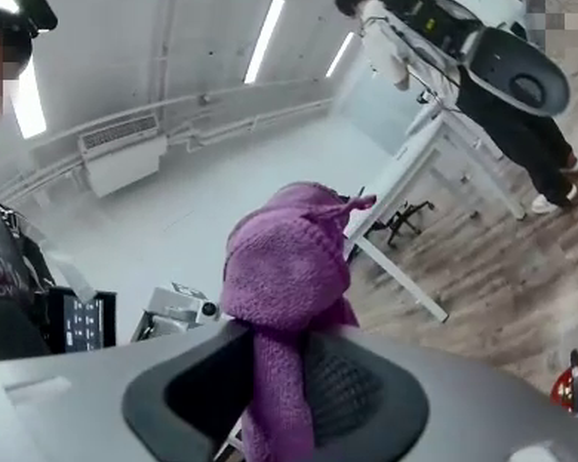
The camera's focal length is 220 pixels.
[request] Pick the nearer of the cloth and pixel 203,182. Not visible? Then just say 'N/A'.
[reply] The cloth is closer to the camera.
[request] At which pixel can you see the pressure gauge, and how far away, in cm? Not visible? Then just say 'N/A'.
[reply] N/A
[request] From where this photo was taken, how far away is pixel 254,393?
[reply] About 9.9 cm from the camera.
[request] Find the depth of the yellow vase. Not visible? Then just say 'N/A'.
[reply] N/A
[request] From the camera, how far is pixel 374,304?
[reply] That's 189.0 cm.
